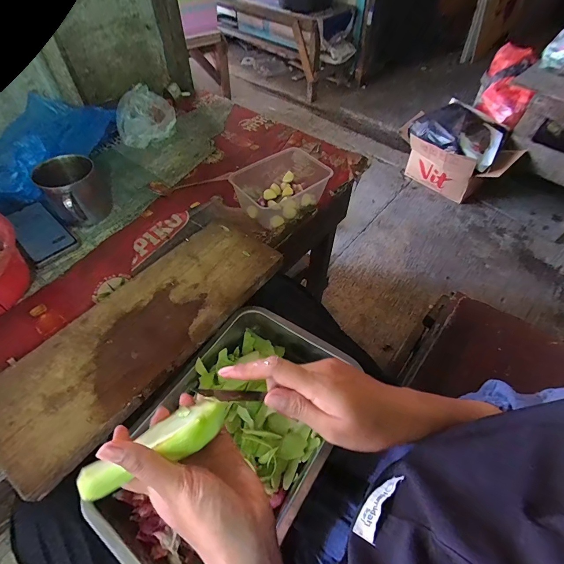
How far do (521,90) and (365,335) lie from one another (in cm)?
125.0

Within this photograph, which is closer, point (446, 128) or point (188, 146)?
point (188, 146)

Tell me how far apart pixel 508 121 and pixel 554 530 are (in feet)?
5.935

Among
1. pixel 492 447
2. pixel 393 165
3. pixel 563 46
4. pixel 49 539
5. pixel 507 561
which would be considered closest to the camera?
pixel 507 561

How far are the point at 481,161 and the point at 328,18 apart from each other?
1398 mm

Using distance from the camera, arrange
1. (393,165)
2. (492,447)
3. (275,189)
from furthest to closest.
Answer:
1. (393,165)
2. (275,189)
3. (492,447)

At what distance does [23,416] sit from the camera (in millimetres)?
359

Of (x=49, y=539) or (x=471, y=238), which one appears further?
(x=471, y=238)

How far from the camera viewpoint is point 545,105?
125.5 cm

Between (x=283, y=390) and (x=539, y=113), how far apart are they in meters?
1.665

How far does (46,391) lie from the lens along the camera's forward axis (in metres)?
0.377

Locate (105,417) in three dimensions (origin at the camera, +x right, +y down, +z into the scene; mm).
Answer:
(-204, 156, 366)

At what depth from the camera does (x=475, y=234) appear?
1.488m

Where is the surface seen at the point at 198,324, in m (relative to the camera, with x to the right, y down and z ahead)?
(-0.115, 0.059, 0.439)

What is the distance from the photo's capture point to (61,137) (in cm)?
67.3

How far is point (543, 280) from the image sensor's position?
1.358 metres

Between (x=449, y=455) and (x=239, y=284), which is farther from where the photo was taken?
(x=239, y=284)

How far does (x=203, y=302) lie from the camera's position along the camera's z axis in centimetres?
46.1

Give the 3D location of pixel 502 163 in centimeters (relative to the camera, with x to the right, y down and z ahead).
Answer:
(98.9, -53.3, 142.8)

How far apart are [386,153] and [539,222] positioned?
2.880 ft

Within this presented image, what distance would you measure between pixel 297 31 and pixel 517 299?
2.039m

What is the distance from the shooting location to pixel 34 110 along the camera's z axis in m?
0.674

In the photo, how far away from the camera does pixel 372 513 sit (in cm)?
22.9
